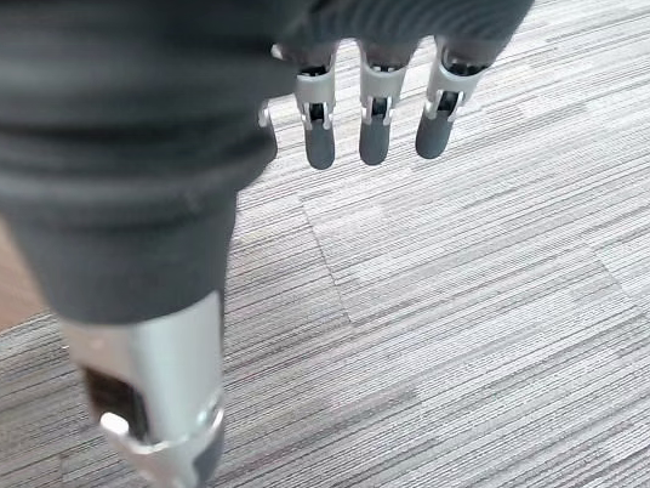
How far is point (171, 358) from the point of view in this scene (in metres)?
0.072

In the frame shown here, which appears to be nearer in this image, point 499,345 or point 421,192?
point 499,345

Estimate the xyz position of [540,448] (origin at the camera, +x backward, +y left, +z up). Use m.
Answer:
(-0.504, -0.280, -0.267)

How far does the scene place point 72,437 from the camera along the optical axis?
503 mm

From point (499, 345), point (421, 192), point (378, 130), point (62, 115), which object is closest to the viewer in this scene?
point (62, 115)

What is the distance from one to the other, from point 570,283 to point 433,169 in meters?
0.288

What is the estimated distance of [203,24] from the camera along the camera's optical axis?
0.051m

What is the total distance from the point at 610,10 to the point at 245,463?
118.8cm

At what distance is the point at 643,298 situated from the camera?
599 mm

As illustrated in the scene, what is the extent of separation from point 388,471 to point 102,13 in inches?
22.00

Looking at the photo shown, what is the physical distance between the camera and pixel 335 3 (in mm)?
71

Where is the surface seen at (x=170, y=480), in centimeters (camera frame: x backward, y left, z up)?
(-8.6, 3.6, -5.6)

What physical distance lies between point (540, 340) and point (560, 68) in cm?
59.3

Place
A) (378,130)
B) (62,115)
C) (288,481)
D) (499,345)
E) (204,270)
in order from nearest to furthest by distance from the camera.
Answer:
(62,115) → (204,270) → (378,130) → (288,481) → (499,345)

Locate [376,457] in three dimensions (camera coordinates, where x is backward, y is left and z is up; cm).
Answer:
(-49.6, -6.8, -28.1)

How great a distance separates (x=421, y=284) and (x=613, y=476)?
1.102ft

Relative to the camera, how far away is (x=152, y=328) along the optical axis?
0.068m

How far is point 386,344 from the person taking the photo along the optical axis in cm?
56.7

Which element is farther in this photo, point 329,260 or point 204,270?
point 329,260

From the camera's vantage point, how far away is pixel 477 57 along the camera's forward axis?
0.382 feet

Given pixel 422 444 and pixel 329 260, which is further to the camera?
pixel 329 260

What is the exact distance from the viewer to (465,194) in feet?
2.283

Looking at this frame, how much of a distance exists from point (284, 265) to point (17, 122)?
582 mm
